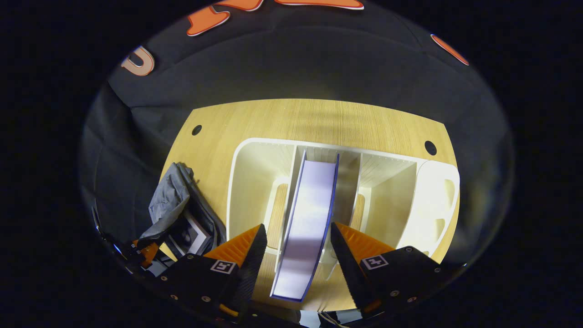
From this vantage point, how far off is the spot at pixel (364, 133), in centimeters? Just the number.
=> 36.1
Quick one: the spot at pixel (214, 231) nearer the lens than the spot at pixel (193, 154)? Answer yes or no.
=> Yes.
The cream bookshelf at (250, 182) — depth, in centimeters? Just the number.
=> 24.0
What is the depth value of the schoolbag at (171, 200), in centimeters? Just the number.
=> 32.8
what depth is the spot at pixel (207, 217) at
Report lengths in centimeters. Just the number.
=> 33.3
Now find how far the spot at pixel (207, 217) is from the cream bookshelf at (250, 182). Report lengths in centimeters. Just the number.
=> 22.9
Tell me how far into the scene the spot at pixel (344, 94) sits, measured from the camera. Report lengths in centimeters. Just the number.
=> 37.1
